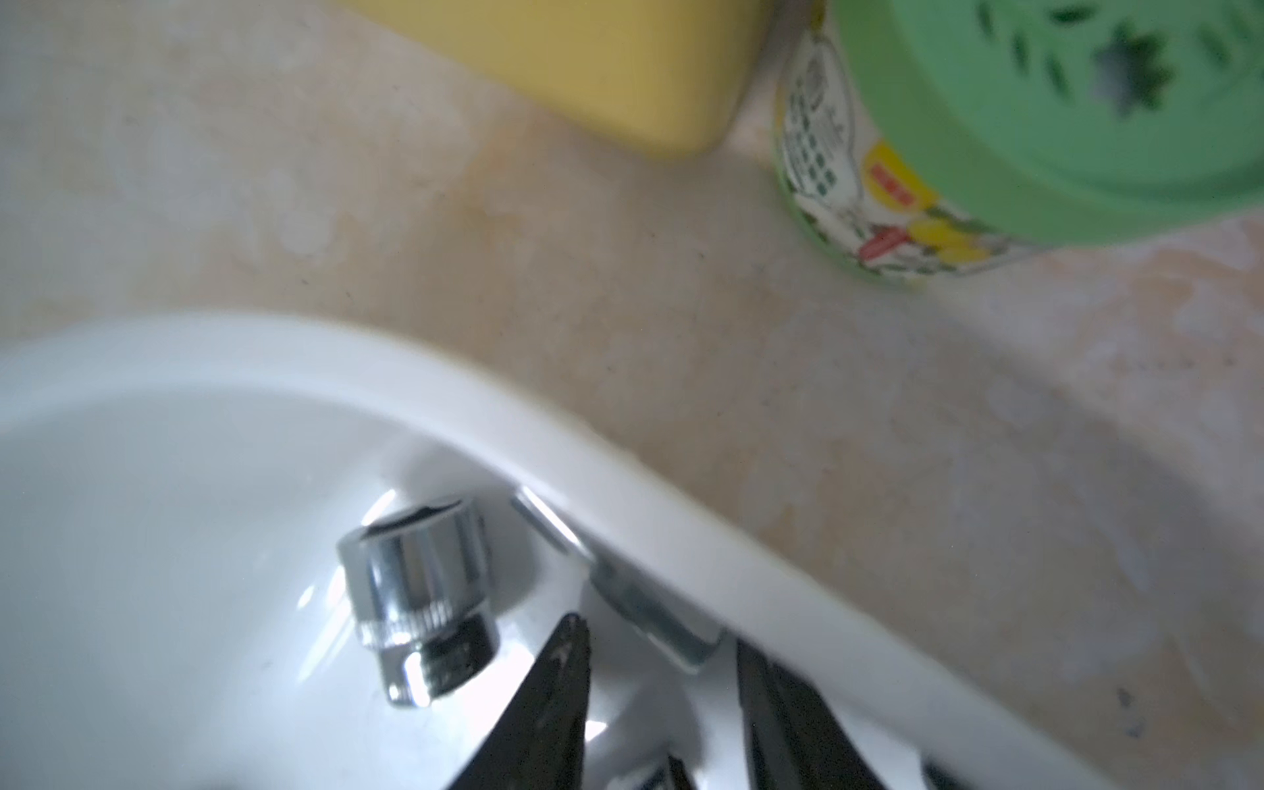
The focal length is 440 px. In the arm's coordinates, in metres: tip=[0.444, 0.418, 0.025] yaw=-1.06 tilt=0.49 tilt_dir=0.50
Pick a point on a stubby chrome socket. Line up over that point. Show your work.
Stubby chrome socket: pixel (417, 588)
Where the gripper would land: (651, 638)
Offset right in the image ≈ -0.045 m
Offset up in the image ≈ 0.014 m
Image right, in the arm's axes = (cos(yaw), sin(yaw)) = (cos(-1.06), sin(-1.06)) = (0.489, -0.872)
Image up, in the arm's axes = (-sin(yaw), cos(yaw)) = (0.872, 0.489)
Move = offset right × image right + offset up × image up = -0.045 × (0.489, -0.872) + 0.014 × (0.872, 0.489) = (-0.010, 0.046) m
New position = tip + move = (0.444, 0.418) + (-0.010, 0.046) = (0.434, 0.464) m
Length of the move = √((-0.010)² + 0.046²) = 0.047 m
Lined up to begin with (within 0.02 m)? 0.047 ≥ 0.02, so no
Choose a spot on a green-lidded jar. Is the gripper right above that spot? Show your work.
Green-lidded jar: pixel (1026, 103)
Where the gripper would land: (651, 638)
Offset right in the image ≈ 0.041 m
Offset up in the image ≈ 0.079 m
Image right, in the arm's axes = (cos(yaw), sin(yaw)) = (cos(-1.06), sin(-1.06)) = (0.489, -0.872)
Image up, in the arm's axes = (-sin(yaw), cos(yaw)) = (0.872, 0.489)
Move = offset right × image right + offset up × image up = 0.041 × (0.489, -0.872) + 0.079 × (0.872, 0.489) = (0.089, 0.003) m
New position = tip + move = (0.444, 0.418) + (0.089, 0.003) = (0.533, 0.421) m
Length of the move = √(0.089² + 0.003²) = 0.089 m
Lined up (within 0.02 m)? 0.089 ≥ 0.02, so no
